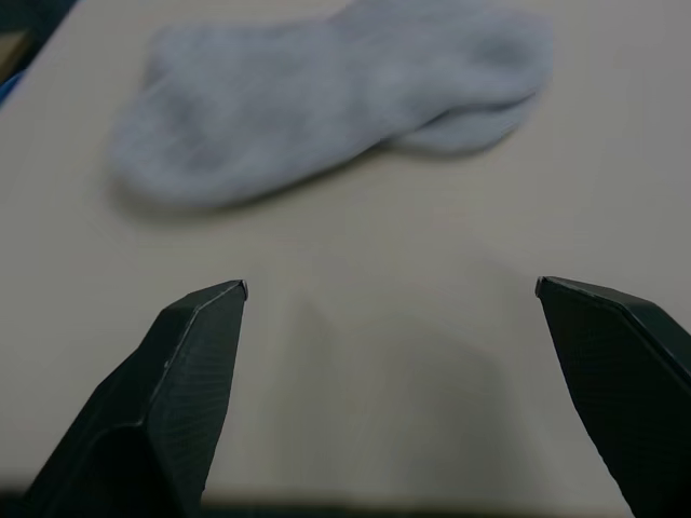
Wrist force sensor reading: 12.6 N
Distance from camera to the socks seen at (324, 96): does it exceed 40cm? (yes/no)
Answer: no
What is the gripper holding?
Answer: The gripper isn't holding anything.
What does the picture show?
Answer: A dark two-fingered gripper is open over a pale surface with a blurry grey piece of fabric, which looks like socks, lying ahead of it.
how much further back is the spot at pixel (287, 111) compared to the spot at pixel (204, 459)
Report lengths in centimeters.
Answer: 11.4
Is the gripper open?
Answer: Yes, it's open.
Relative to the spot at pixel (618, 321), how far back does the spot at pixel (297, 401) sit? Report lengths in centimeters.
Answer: 4.6
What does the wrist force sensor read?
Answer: The wrist force sensor reads 12.6 N.
